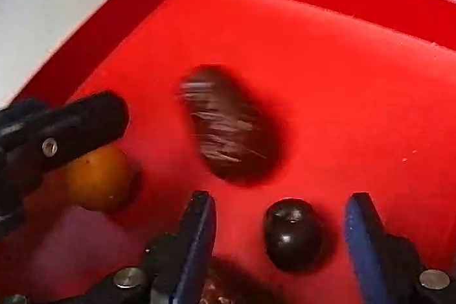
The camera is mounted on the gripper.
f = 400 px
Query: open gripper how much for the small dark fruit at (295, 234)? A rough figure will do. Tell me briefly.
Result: I'd estimate 2 centimetres.
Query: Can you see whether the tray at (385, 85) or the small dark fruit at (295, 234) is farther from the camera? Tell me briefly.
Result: The tray is the more distant one.
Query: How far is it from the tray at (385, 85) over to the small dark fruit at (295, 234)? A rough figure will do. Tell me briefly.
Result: 9 centimetres or so.
